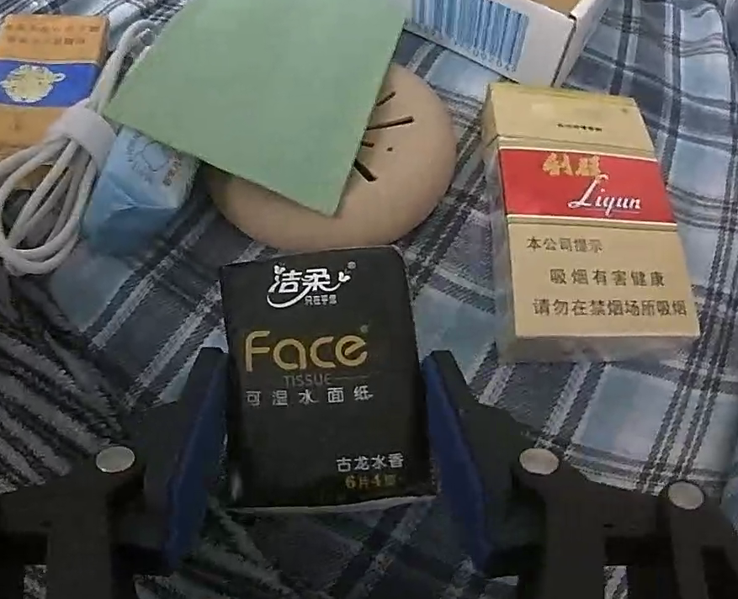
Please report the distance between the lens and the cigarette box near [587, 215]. 135 mm
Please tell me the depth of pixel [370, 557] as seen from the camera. 122 mm
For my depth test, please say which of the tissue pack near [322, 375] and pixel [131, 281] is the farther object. pixel [131, 281]
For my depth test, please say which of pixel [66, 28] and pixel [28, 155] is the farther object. pixel [66, 28]
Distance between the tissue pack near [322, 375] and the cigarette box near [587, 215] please 84 mm
